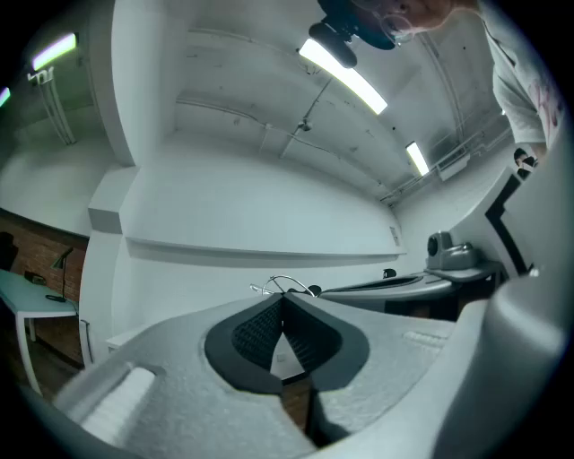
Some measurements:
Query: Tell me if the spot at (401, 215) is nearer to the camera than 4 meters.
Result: yes
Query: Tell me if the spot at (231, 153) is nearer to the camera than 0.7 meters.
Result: no
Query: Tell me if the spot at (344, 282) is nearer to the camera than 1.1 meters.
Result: no
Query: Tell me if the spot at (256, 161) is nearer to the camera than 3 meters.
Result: yes
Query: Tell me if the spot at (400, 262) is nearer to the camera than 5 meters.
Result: yes
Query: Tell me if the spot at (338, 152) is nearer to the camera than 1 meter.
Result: no
